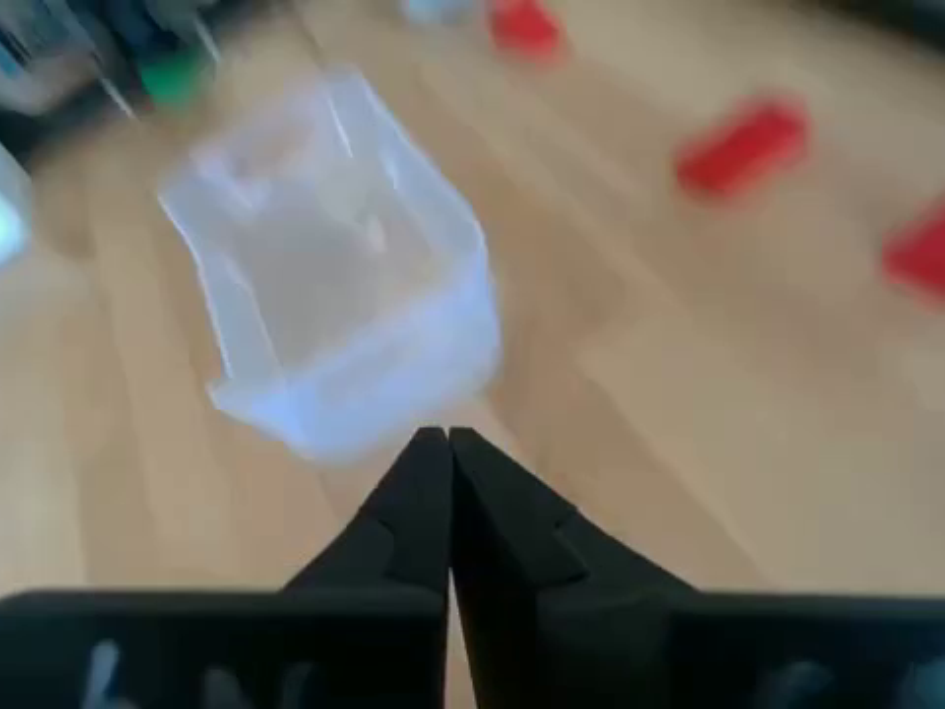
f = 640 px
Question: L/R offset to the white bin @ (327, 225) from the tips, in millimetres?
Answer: 44 to the left

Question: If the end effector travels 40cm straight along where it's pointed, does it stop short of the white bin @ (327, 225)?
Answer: No

